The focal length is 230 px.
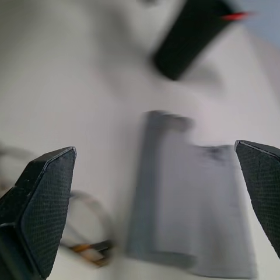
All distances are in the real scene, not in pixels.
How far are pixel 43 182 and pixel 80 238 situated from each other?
0.12m

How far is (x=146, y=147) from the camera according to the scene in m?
0.25

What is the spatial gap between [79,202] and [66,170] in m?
0.10

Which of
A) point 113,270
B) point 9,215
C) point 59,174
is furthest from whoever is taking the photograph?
point 113,270

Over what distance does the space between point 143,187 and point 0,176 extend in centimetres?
12.0

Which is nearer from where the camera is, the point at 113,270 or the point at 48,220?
the point at 48,220

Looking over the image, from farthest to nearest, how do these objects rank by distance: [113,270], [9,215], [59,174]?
[113,270]
[59,174]
[9,215]

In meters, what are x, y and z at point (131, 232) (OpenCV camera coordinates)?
(-0.007, 0.076, 0.188)

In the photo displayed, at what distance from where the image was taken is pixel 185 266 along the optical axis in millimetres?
193

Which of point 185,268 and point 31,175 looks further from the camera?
point 185,268

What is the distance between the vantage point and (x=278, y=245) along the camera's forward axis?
0.07 meters

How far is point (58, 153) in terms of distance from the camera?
0.280 ft

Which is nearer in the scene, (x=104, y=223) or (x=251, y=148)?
(x=251, y=148)

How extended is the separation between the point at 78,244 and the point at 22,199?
122 mm

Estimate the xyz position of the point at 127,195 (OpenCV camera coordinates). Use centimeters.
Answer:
(-1.1, 4.9, 20.6)

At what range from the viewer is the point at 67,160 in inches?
3.60

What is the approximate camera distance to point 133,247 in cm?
18.3

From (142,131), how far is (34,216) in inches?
7.93

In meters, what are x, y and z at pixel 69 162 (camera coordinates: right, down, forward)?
(-0.029, 0.009, 0.093)

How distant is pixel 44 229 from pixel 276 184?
7.4 centimetres

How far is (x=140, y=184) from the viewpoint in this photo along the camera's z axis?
21.9 cm

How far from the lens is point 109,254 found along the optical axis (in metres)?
0.17

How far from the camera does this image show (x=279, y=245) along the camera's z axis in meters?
0.07
